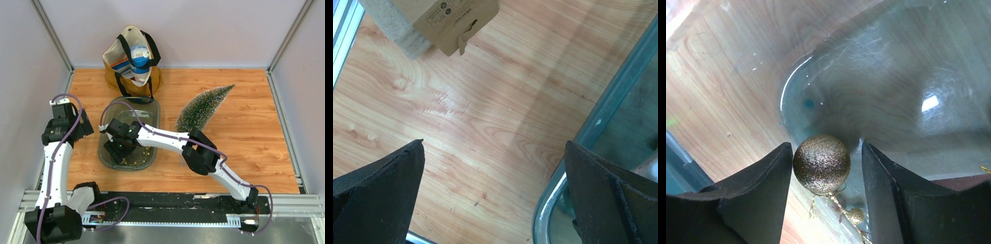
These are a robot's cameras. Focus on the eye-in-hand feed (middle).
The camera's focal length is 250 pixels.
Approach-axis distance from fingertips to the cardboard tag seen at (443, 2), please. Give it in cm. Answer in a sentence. The axial distance from the jaws to the cardboard tag seen at (443, 2) is 12 cm.
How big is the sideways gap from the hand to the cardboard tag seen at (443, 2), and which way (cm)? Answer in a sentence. Laterally, the cardboard tag seen at (443, 2) lies away from the gripper tips by 4 cm left.
